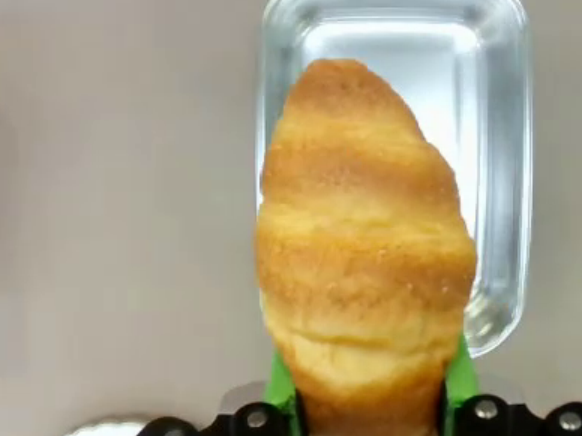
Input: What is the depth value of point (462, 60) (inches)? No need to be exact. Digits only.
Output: 11
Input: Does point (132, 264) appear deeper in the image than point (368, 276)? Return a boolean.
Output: True
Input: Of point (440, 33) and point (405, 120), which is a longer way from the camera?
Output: point (440, 33)
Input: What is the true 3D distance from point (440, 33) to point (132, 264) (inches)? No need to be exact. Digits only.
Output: 9
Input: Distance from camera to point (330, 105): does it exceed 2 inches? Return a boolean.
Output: True
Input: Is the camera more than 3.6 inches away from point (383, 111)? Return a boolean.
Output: True
